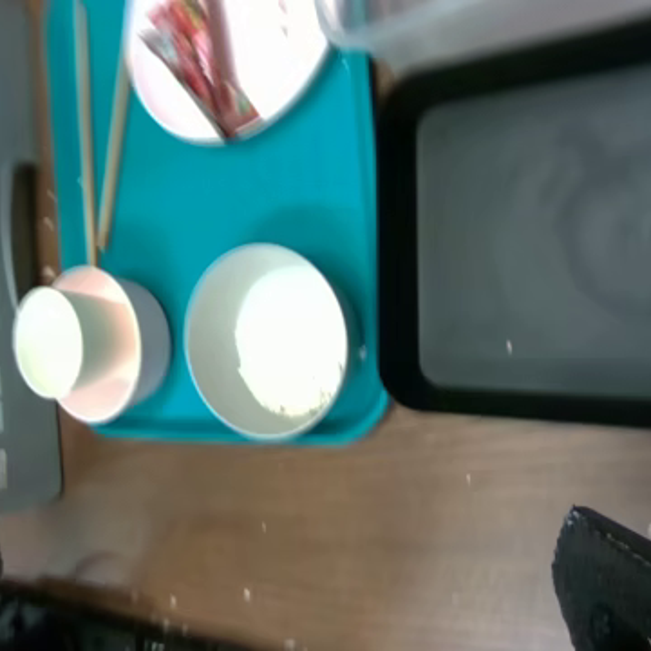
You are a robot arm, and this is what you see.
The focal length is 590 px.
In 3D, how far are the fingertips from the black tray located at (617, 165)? 11.5 in
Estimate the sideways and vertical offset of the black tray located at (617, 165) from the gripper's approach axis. 6.8 in right and 0.8 in up
